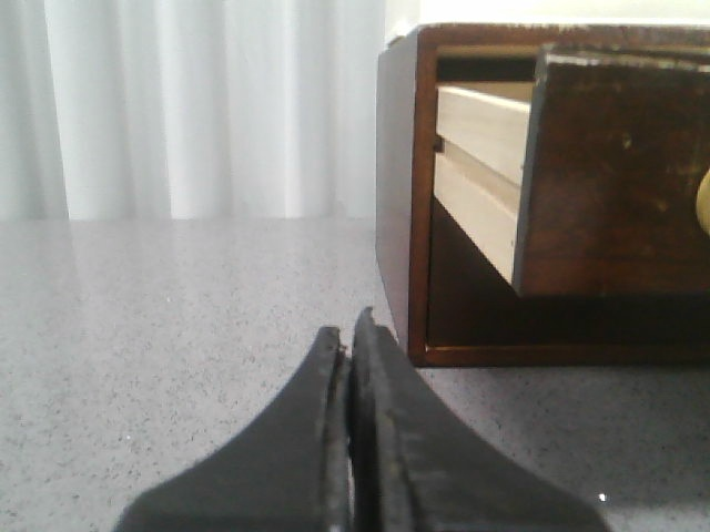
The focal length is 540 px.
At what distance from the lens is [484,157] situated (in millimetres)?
229

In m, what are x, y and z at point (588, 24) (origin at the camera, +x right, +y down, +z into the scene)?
(0.129, -0.120, 0.304)

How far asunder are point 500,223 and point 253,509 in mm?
170

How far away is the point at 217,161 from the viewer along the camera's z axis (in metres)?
0.755

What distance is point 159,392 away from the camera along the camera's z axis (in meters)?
0.331

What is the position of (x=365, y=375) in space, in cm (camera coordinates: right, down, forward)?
(0.2, 2.4, 9.7)

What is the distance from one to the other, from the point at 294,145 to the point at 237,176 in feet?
0.299

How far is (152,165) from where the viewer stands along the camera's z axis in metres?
0.751

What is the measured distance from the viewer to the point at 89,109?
722mm

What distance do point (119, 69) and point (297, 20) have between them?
0.240 meters

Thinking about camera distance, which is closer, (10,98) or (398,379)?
(398,379)

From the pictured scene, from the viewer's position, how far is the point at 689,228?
17.9 cm

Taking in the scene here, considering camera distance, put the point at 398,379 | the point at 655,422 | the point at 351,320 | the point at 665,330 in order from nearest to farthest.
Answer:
1. the point at 398,379
2. the point at 655,422
3. the point at 665,330
4. the point at 351,320

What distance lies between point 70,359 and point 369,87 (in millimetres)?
515

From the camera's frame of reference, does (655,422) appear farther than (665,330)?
No

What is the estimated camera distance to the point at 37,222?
0.772 m

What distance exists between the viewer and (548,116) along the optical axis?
0.547 ft

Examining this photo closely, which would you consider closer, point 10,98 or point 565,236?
point 565,236

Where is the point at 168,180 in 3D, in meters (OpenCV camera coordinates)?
(-0.261, -0.085, 0.757)

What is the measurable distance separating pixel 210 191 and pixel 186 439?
525 mm

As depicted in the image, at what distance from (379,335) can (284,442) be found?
1.81 inches

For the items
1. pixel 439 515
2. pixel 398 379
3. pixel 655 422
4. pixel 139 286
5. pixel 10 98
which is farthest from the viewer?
pixel 10 98

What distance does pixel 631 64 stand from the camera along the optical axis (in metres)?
0.162
